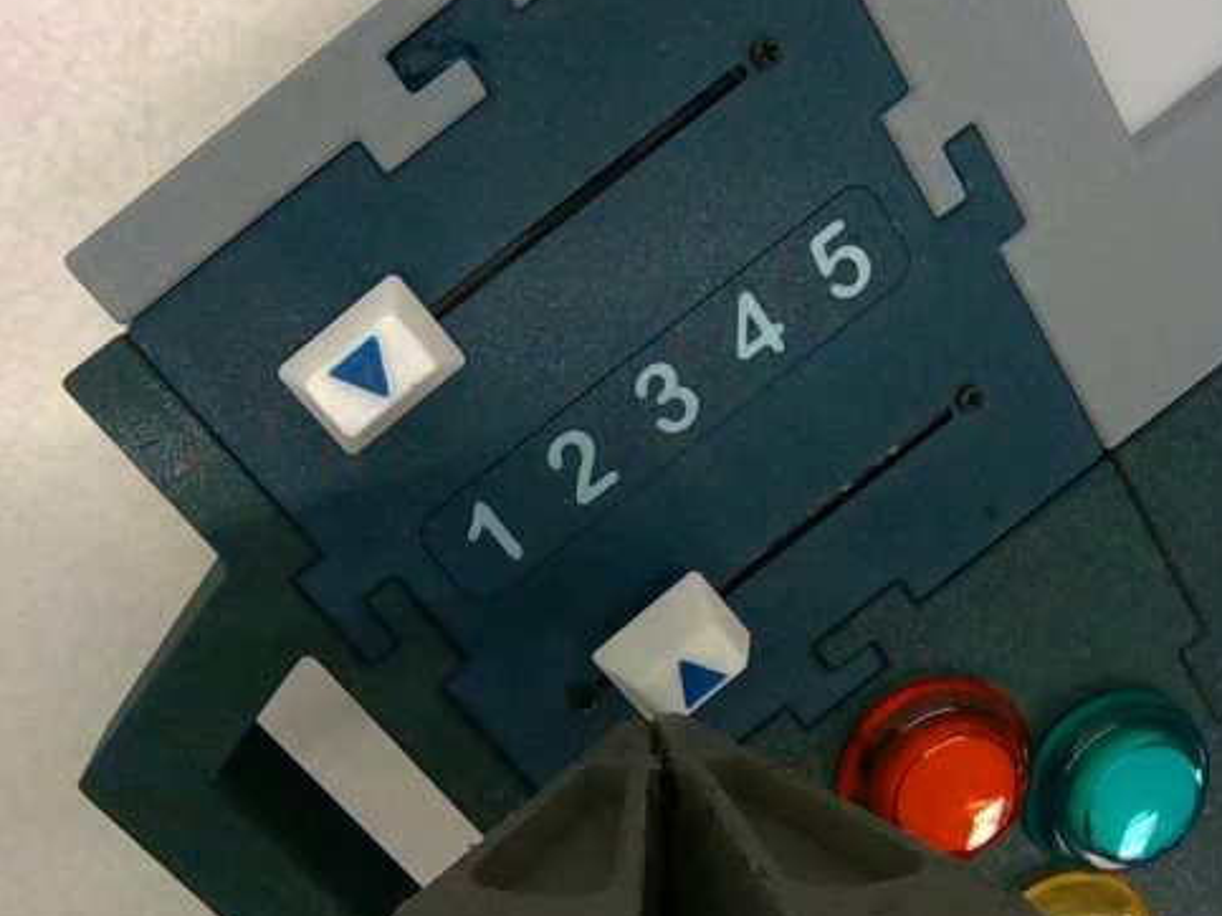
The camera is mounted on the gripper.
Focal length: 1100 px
the bottom slider @ (674, 646) grip opening = 2 centimeters.
